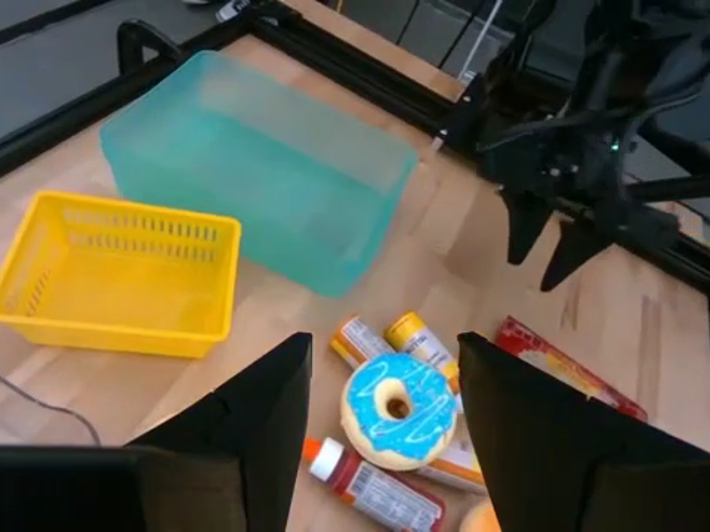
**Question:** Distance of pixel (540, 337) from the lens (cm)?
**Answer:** About 48.7 centimetres

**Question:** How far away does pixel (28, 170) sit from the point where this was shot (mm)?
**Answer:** About 423 millimetres

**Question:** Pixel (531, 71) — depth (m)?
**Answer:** About 0.537 metres

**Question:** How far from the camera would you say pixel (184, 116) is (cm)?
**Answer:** About 51.0 centimetres

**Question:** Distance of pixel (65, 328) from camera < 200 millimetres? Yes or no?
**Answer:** No

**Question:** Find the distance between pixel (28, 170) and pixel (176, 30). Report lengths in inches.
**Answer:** About 81.7 inches

